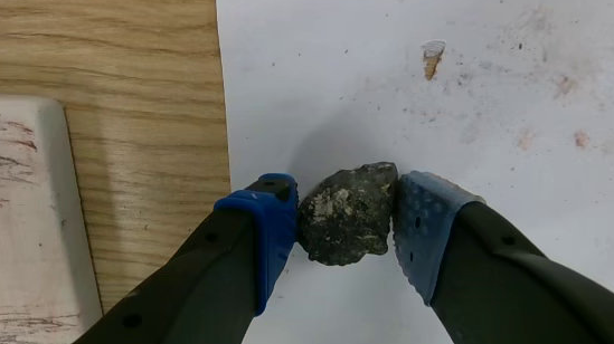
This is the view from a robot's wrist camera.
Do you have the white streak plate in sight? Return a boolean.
True
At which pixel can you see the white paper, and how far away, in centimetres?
(527,59), 10 centimeters
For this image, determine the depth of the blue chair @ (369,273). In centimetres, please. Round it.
This photo doesn't show any blue chair.
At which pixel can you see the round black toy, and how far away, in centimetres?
I can't tell, because I don't see any round black toy.
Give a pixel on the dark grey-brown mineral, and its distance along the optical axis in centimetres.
(349,213), 12 centimeters
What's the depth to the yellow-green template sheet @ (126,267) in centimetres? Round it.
I can't tell, because I don't see any yellow-green template sheet.
